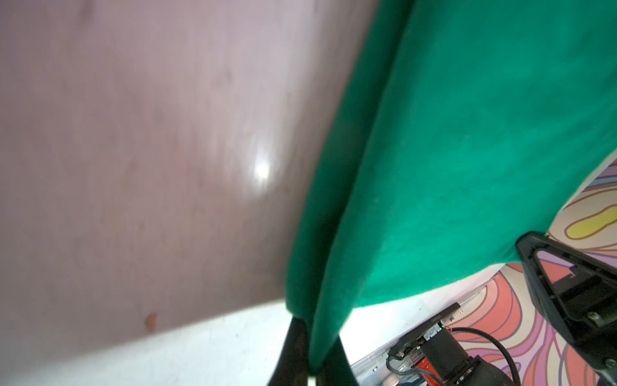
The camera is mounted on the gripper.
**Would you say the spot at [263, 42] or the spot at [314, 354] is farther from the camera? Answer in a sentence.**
It's the spot at [314, 354].

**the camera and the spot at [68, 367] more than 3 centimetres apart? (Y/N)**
Y

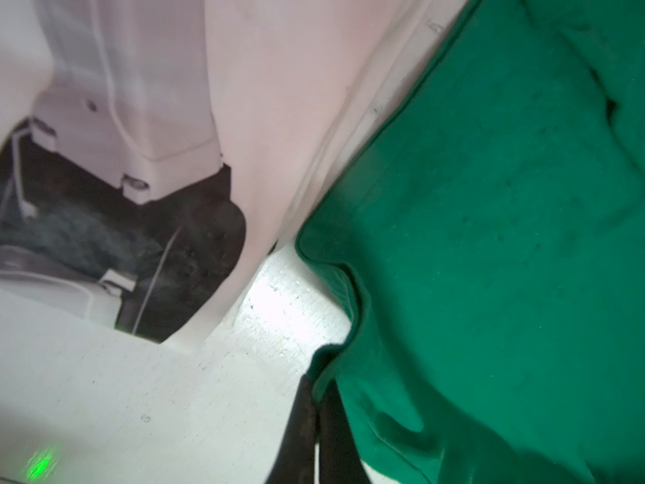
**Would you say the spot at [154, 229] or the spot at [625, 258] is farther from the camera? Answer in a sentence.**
It's the spot at [625, 258].

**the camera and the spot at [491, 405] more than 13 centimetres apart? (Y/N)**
Y

